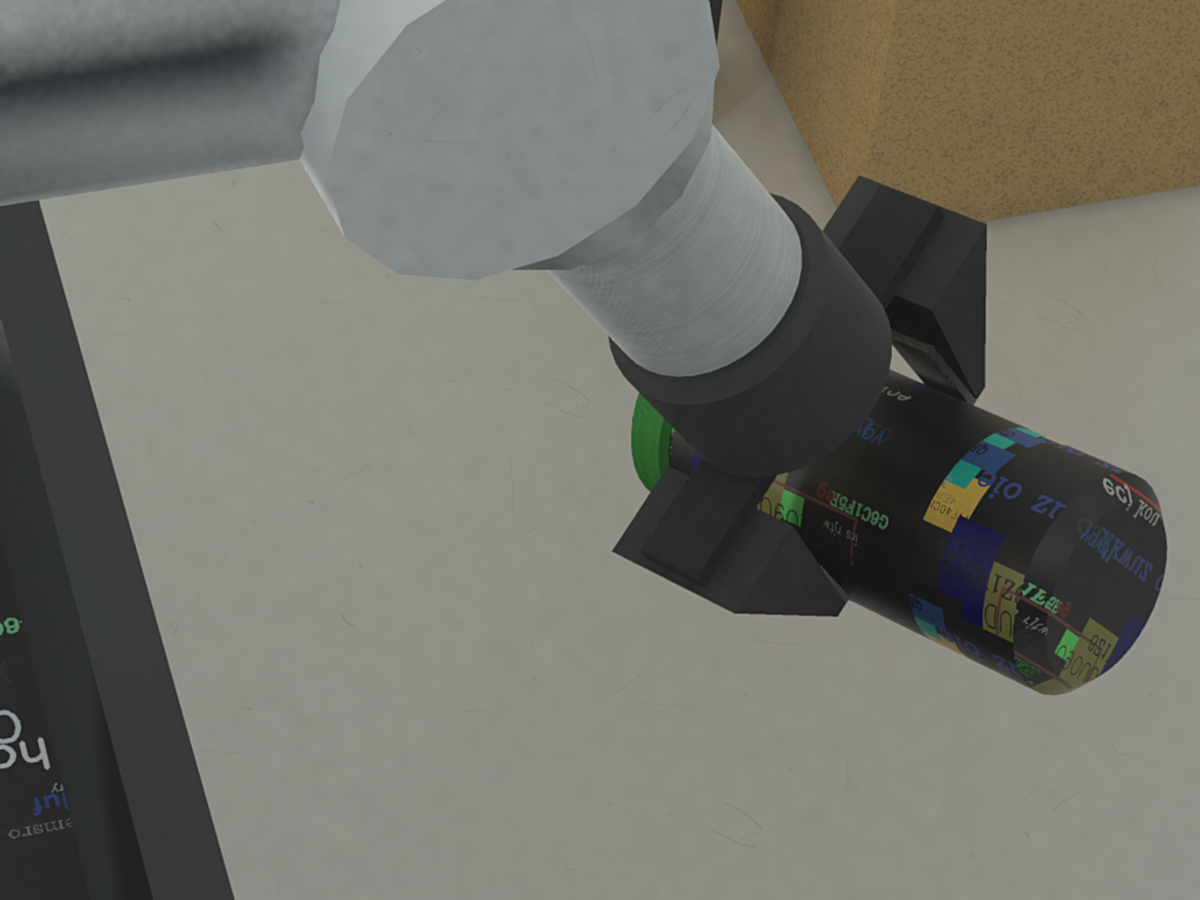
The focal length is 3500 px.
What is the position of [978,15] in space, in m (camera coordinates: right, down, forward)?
(0.247, -0.283, 2.278)

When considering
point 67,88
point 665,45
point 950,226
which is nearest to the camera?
point 67,88

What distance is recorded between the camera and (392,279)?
2359 mm

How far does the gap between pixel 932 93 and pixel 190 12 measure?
1.65 metres

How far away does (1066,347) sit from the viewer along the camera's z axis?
2363 mm

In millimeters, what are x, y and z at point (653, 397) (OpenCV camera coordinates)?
(13, -13, 872)

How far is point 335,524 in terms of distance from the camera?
87.07 inches

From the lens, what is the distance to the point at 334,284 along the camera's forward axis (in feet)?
7.71

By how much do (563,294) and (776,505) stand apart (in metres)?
1.42

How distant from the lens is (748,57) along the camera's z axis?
2534mm

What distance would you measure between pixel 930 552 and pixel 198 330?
1.45m

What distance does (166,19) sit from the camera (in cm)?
69.9

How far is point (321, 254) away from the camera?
2369mm

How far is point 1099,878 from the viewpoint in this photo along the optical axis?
6.803 feet

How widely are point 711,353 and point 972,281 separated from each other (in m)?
0.10

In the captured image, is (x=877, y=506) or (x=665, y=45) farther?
(x=877, y=506)

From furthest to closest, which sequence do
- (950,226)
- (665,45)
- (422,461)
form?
(422,461) → (950,226) → (665,45)

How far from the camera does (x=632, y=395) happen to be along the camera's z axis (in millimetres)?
2304

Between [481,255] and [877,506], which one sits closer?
[481,255]

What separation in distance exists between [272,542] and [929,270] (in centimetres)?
132.1

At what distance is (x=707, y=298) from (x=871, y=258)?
0.09 metres

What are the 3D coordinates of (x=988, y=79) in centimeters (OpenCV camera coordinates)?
(25.9, -24.7, 232.6)
